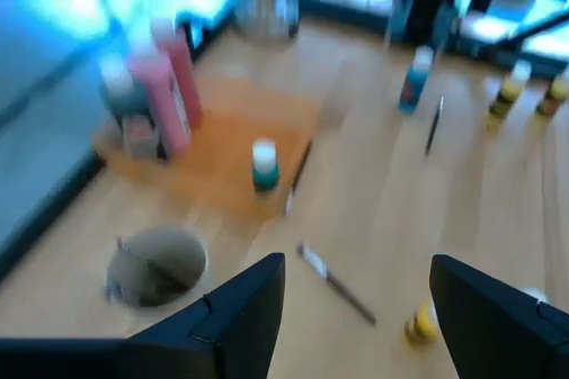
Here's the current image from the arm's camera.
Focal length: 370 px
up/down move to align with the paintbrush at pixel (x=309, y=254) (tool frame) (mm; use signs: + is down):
161
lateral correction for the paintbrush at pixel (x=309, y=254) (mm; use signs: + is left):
29
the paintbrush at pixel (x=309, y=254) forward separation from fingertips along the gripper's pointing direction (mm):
318
